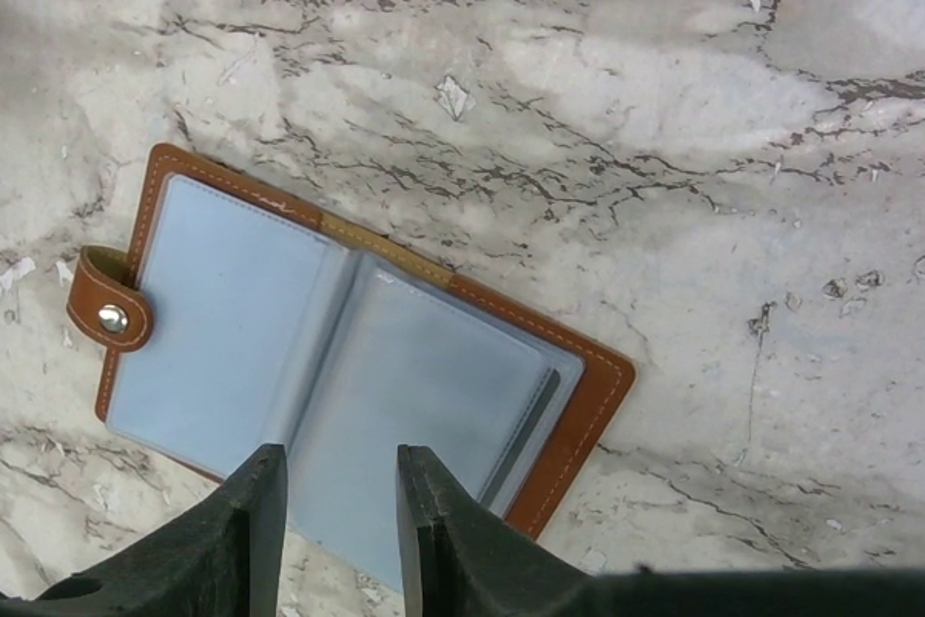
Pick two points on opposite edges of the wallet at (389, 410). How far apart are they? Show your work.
True size ≈ 16.9 cm
Opposite edges: (81, 253), (561, 498)
Size in the image = sqrt((561 - 81)^2 + (498 - 253)^2) = 539 px
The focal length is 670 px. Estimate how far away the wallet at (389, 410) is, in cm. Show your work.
Distance from the camera = focal length * true size / size in the image = 670 * 16.9 / 539 = 21.0 cm
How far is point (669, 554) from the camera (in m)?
0.194
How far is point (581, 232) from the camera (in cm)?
17.9
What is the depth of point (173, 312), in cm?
21.3
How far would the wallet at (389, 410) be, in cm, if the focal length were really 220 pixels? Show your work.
Distance from the camera = focal length * true size / size in the image = 220 * 16.9 / 539 = 6.9 cm
